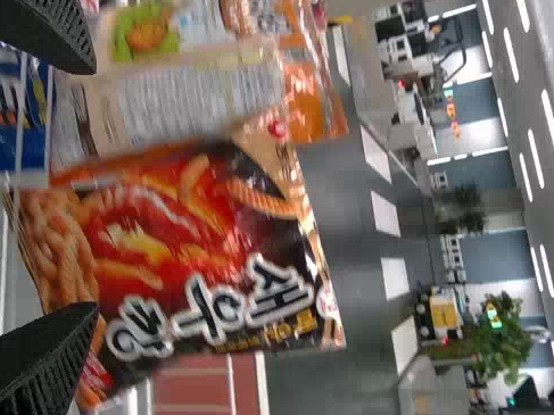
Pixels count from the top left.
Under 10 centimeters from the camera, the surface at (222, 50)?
No
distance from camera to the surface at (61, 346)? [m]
0.12 meters
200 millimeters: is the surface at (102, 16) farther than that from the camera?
Yes
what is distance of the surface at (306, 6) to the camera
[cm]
34 centimeters
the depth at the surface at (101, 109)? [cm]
31 centimeters
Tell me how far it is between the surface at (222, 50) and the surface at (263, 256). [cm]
15 centimeters
